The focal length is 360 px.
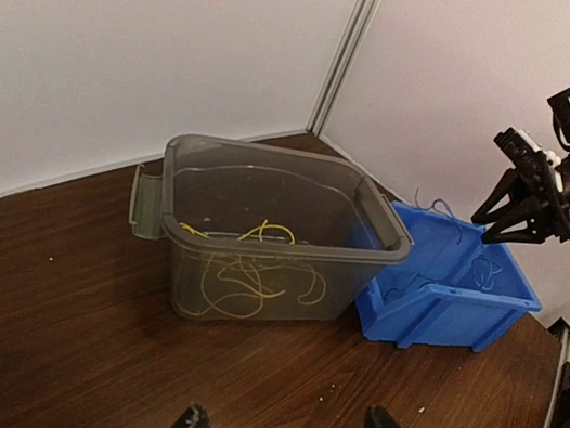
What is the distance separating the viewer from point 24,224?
37.0cm

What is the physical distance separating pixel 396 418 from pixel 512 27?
0.661m

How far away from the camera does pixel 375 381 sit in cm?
36.6

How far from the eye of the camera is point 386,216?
15.32 inches

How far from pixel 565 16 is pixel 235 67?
600 mm

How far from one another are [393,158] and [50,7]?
27.17 inches

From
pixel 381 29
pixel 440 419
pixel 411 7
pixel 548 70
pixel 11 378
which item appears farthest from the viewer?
pixel 381 29

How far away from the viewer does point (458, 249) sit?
50.7 centimetres

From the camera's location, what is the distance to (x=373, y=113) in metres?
0.774

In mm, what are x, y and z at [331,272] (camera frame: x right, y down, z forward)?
(43, 55, 337)

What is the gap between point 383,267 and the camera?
0.352 metres

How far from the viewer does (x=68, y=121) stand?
43.3cm

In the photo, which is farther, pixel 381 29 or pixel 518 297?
pixel 381 29

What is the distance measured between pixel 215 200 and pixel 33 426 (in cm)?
31.5

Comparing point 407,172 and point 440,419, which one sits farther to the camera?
point 407,172

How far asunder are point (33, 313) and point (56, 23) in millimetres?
332

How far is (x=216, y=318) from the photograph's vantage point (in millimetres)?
358

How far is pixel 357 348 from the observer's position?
0.395m

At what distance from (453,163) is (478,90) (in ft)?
0.511

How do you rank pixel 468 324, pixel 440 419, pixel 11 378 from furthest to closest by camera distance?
pixel 468 324
pixel 440 419
pixel 11 378

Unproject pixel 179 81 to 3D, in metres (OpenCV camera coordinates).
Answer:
(-0.165, -0.209, 0.533)

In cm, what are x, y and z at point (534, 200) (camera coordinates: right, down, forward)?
(26.2, -1.7, 32.2)

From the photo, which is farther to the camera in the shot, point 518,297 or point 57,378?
point 518,297
